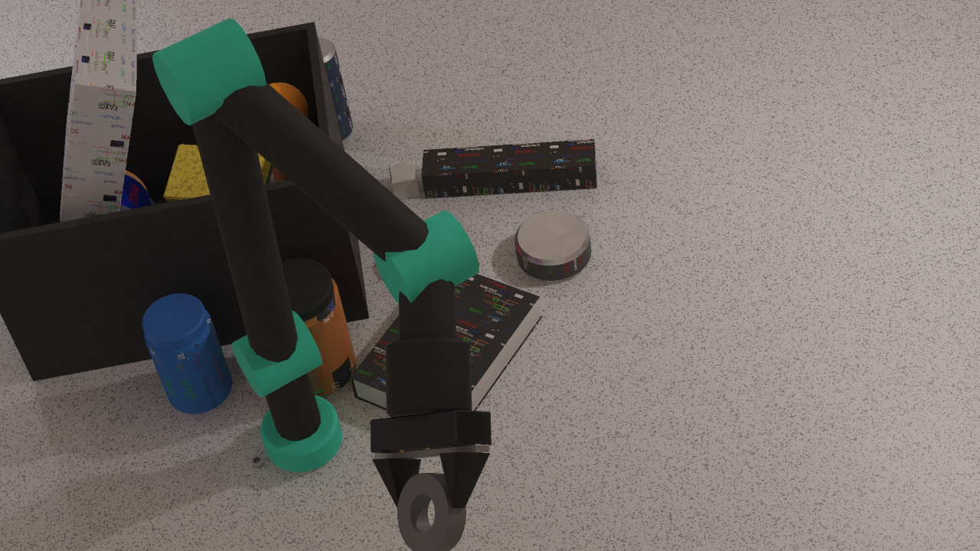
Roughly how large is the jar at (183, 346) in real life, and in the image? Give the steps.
Physical size: about 13.5 cm
Opposite edges: (164, 296), (209, 409)
Size in pixels = sqrt((209 - 164)^2 + (409 - 296)^2) = 122 px
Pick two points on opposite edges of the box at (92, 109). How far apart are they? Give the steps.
Physical size: about 6.3 cm
Opposite edges: (68, 107), (132, 114)
Size in pixels = sqrt((132 - 68)^2 + (114 - 107)^2) = 64 px
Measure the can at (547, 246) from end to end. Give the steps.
Physical size: about 8.3 cm
Opposite edges: (516, 250), (590, 241)
Size in pixels = sqrt((590 - 516)^2 + (250 - 241)^2) = 75 px
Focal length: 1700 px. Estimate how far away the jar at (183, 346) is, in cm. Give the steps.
Depth = focal length * physical size / size in pixels = 1700 * 13.5 / 122 = 188.1 cm
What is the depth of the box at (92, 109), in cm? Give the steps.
Depth = focal length * physical size / size in pixels = 1700 * 6.3 / 64 = 167.3 cm
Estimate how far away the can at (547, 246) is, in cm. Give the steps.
Depth = focal length * physical size / size in pixels = 1700 * 8.3 / 75 = 188.1 cm
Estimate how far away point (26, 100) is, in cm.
191.9
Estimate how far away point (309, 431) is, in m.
1.74
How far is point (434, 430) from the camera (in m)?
1.38
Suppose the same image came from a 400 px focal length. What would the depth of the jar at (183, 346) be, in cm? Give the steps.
Depth = focal length * physical size / size in pixels = 400 * 13.5 / 122 = 44.3 cm
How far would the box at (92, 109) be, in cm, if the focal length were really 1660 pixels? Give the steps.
Depth = focal length * physical size / size in pixels = 1660 * 6.3 / 64 = 163.4 cm
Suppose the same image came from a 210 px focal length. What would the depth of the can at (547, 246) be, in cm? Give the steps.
Depth = focal length * physical size / size in pixels = 210 * 8.3 / 75 = 23.2 cm
